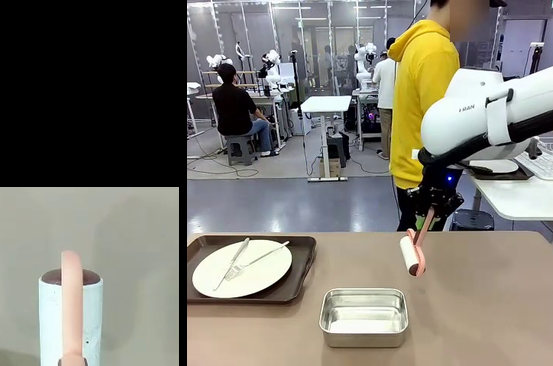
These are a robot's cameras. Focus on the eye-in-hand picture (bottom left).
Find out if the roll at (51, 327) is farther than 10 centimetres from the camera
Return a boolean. true
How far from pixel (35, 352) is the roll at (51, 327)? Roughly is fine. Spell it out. sixteen centimetres
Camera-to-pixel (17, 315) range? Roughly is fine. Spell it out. thirty-four centimetres
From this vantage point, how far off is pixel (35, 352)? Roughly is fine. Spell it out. thirty-four centimetres
